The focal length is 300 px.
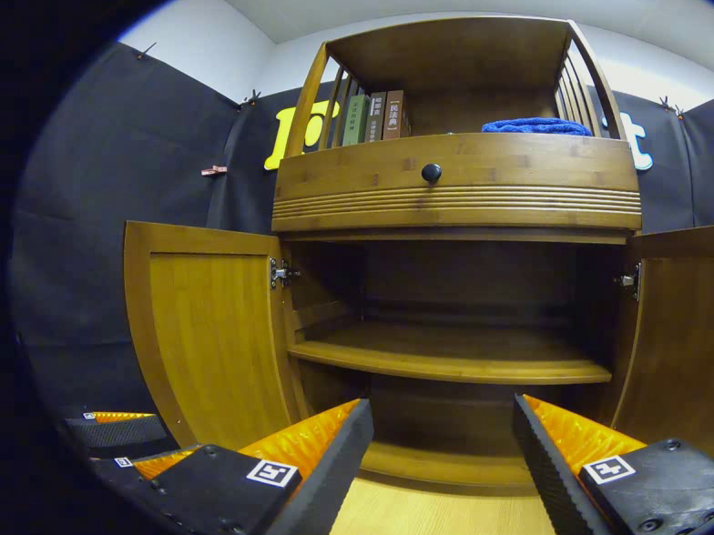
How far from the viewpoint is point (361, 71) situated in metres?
0.214

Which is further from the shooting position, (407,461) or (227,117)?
(227,117)

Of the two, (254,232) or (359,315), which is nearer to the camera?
(359,315)

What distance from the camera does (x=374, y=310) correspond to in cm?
27.6

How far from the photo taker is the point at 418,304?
0.259m

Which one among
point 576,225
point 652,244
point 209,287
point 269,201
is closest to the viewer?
point 652,244

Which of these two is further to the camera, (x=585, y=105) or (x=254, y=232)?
(x=254, y=232)

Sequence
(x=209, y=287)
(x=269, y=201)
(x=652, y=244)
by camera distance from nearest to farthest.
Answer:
(x=652, y=244) → (x=209, y=287) → (x=269, y=201)

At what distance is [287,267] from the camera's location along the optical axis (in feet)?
0.565

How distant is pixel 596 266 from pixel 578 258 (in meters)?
0.059

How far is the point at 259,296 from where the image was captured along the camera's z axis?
15.1cm

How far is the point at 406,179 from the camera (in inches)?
4.94

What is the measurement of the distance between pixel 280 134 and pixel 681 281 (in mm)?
414

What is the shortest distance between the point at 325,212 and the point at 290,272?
0.170 feet

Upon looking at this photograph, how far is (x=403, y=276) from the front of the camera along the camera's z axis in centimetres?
26.6

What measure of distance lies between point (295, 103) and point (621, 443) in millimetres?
471

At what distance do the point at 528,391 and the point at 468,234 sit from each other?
0.215 m

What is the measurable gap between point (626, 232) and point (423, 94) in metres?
0.255

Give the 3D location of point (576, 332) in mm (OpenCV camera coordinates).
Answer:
(164, 58, 170)

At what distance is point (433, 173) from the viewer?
115mm

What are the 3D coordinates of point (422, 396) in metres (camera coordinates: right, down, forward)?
(0.057, 0.145, 0.257)

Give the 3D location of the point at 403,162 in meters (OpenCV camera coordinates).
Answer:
(0.019, -0.055, 0.126)

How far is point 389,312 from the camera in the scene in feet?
0.888
